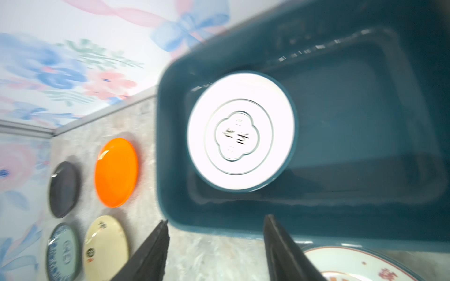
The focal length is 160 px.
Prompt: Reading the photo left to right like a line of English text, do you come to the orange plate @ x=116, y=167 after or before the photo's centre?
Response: before

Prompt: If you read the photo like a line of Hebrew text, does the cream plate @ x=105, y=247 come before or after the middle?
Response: after

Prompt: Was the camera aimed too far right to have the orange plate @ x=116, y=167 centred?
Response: yes

